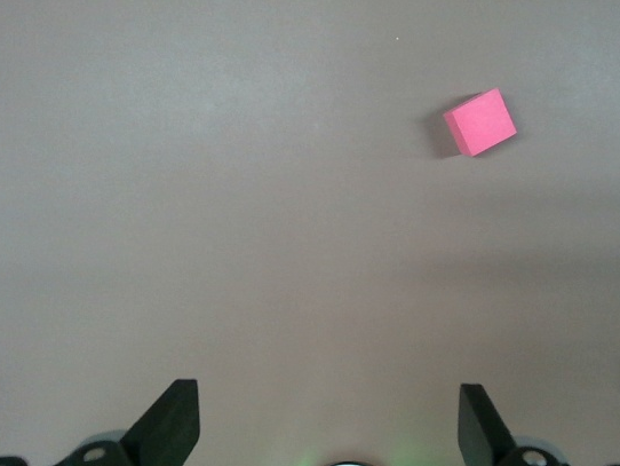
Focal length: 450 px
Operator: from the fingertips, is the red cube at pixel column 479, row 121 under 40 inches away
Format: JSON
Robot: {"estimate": true}
